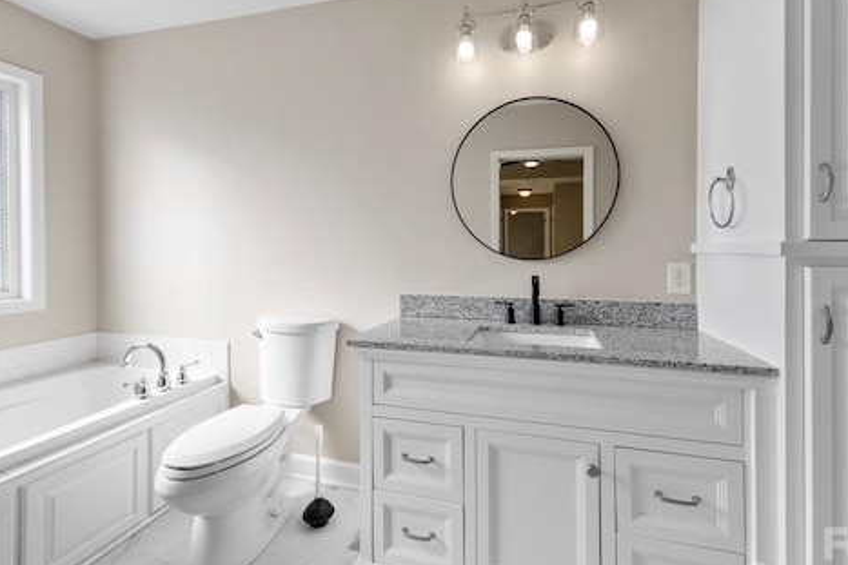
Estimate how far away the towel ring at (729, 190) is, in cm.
152.2
